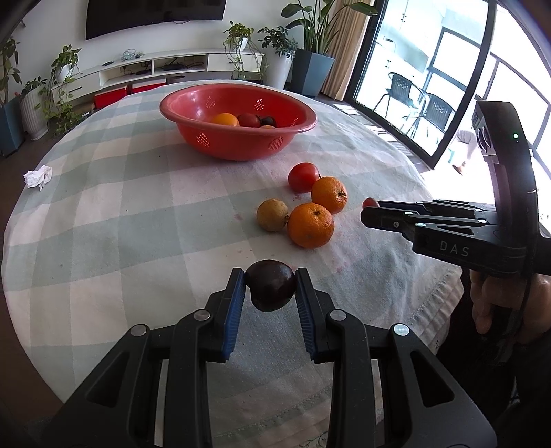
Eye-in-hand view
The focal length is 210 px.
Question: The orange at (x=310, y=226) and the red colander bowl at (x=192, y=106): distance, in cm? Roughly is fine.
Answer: Best guess: 24 centimetres.

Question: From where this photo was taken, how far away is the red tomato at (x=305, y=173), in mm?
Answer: Looks like 208 millimetres.

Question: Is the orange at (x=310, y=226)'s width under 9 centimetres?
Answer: yes

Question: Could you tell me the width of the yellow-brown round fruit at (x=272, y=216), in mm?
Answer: Probably around 25 millimetres.

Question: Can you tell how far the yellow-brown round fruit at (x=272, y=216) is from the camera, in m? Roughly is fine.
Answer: Approximately 0.17 metres.

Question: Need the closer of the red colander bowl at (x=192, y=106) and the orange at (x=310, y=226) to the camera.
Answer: the orange

